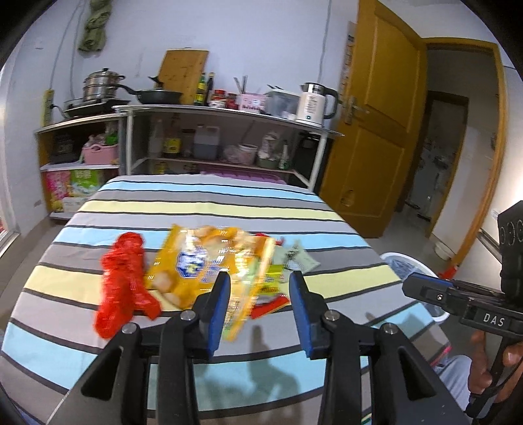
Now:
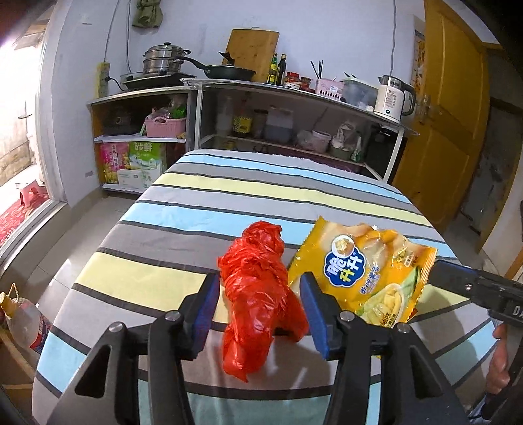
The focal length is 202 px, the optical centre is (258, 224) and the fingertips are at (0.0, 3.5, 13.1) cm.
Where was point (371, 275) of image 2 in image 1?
[211, 267]
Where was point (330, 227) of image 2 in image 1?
[182, 231]
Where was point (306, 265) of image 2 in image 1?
[164, 264]
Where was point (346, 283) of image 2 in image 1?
[192, 275]
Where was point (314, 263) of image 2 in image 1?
[170, 261]
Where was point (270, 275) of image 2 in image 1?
[128, 271]
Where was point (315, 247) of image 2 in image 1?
[172, 248]
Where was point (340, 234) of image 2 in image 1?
[189, 236]
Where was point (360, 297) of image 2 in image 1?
[201, 285]
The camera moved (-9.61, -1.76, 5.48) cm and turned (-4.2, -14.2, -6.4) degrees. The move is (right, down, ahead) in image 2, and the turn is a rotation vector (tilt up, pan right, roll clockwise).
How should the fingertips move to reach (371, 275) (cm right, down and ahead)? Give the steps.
Match in image 1: (211, 267)
Lens distortion: too large to triangulate
Depth by eye ≈ 14.8 cm
Right of the camera ≈ 9.6 cm
Down from the camera ≈ 4.3 cm
Offset = (right, down, depth) − fingertips = (9.6, 4.3, 14.8) − (0.0, 3.5, 13.1) = (9.6, 0.8, 1.7) cm
If I closed now, would that point be between the fingertips? no
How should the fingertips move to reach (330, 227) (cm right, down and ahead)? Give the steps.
Match in image 1: (182, 231)
Lens distortion: too large to triangulate
Depth by eye ≈ 17.8 cm
Right of the camera ≈ 6.7 cm
Down from the camera ≈ 0.2 cm
Offset = (right, down, depth) − fingertips = (6.7, 0.2, 17.8) − (0.0, 3.5, 13.1) = (6.7, -3.3, 4.7) cm
If I closed now, would that point be between the fingertips? no
